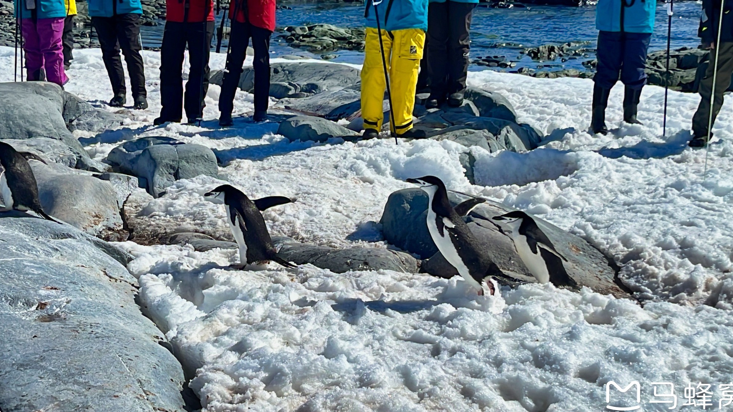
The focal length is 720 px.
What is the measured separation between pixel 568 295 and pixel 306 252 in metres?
1.67

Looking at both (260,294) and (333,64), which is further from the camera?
(333,64)

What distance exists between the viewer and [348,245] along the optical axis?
16.5ft

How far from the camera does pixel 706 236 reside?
4.63 meters

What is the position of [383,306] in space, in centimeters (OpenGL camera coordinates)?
(9, -51, -367)

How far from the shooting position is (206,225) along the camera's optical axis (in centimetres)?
522

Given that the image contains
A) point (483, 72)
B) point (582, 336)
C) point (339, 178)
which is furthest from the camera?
point (483, 72)

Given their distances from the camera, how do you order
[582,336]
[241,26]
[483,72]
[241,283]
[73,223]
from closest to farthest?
[582,336], [241,283], [73,223], [241,26], [483,72]

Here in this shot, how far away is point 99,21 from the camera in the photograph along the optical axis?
8.58m

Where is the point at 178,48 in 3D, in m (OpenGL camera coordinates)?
(-2.05, 1.72, -7.89)

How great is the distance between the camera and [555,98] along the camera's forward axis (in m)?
9.11

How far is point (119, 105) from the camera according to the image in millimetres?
9061

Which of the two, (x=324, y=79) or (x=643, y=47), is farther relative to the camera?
(x=324, y=79)

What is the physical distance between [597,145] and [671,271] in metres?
3.07

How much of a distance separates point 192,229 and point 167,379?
2344 millimetres

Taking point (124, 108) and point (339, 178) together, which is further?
point (124, 108)

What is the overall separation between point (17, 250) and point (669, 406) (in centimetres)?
306

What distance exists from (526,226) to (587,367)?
1141 mm

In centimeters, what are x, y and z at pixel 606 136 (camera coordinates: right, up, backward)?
(250, 72, -750)

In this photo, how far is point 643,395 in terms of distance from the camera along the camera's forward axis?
9.21 feet

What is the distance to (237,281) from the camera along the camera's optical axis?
12.9 feet

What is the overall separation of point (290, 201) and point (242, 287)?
0.60 meters

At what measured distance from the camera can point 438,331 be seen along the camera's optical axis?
11.0 feet
